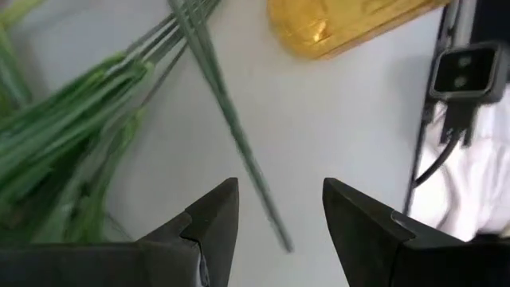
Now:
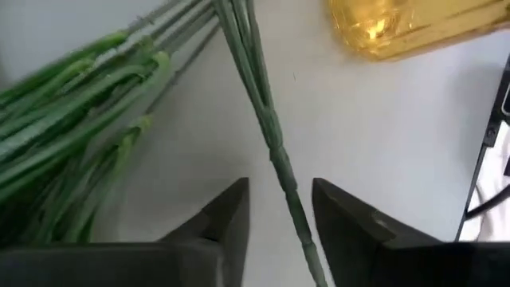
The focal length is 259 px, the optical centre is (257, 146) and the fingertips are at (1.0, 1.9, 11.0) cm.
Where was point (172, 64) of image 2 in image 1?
[156, 71]
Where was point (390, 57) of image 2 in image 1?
[328, 52]
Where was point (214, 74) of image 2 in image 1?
[187, 79]
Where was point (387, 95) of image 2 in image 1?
[331, 85]
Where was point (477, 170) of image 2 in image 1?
[421, 144]
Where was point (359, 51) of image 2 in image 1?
[301, 51]
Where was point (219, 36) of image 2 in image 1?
[188, 50]
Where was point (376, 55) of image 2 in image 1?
[316, 52]
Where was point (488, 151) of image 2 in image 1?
[427, 127]
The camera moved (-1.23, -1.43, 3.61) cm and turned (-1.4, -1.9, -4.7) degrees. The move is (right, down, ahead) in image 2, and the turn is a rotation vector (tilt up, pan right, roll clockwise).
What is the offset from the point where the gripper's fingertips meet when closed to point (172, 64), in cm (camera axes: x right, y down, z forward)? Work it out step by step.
In image 1: (156, 71)
Lens distortion: small
With the camera's turn undone = (156, 71) rotated by (1.4, 1.9, 4.7) degrees = (172, 57)
Disparity in y = 57 - 64 = -7 px, too small to triangulate
Depth by eye: about 9.8 cm
Right of the camera = (x - centre x) * depth / focal length = (172 - 257) * 9.8 / 259 = -3.2 cm
Down from the camera = (y - centre y) * depth / focal length = (64 - 146) * 9.8 / 259 = -3.1 cm
From the fingertips = (right, down, depth) - fingertips = (-3.2, -3.1, 9.8) - (1.0, 1.9, 11.0) = (-4.2, -5.0, -1.2) cm
Between the fingers? no
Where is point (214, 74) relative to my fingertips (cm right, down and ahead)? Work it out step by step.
In image 1: (187, 79)
Lens distortion: small
With the camera's turn undone = (187, 79) rotated by (1.4, 1.9, 4.7) degrees = (202, 68)
Disparity in x = 202 - 214 = -12 px
Pixels from centre = 202 - 257 = -55 px
Depth = (focal length * move right - pixels from centre * move ahead) / disparity = (259 * (-1.23) - (-55) * 3.61) / (-12) = (-318.57 - (-198.55)) / (-12) = -120.02 / (-12) = 10.0 cm
Right of the camera = (x - centre x) * depth / focal length = (214 - 257) * 10.0 / 259 = -1.7 cm
Down from the camera = (y - centre y) * depth / focal length = (74 - 146) * 10.0 / 259 = -2.8 cm
From the fingertips = (right, down, depth) - fingertips = (-1.7, -2.8, 10.0) - (1.0, 1.9, 11.0) = (-2.7, -4.7, -1.0) cm
Between the fingers? no
